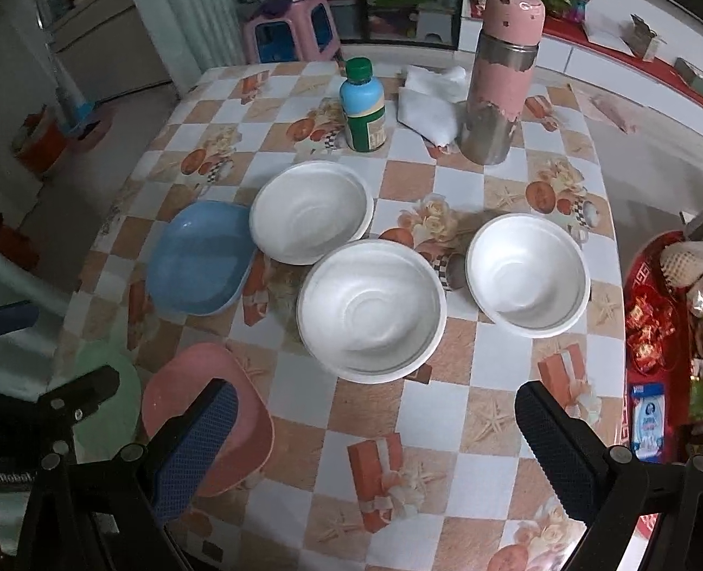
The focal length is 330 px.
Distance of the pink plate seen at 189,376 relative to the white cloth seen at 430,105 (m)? approximately 0.439 m
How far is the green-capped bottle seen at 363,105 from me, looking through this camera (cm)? approximately 33.7 cm
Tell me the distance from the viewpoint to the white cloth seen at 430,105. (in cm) approximately 38.9 cm
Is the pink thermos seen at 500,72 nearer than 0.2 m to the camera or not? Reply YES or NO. NO
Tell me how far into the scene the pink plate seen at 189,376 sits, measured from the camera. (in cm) approximately 31.6 cm
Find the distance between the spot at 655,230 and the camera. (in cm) approximately 87.2 cm
